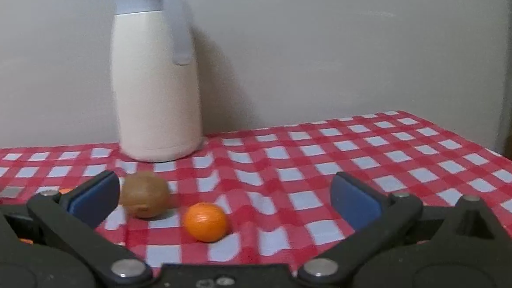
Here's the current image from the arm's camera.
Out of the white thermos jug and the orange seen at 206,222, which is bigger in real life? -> The white thermos jug.
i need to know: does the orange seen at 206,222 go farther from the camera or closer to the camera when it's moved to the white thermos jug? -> Farther.
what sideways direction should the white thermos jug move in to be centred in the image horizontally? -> Right.
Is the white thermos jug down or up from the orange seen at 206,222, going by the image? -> Up.
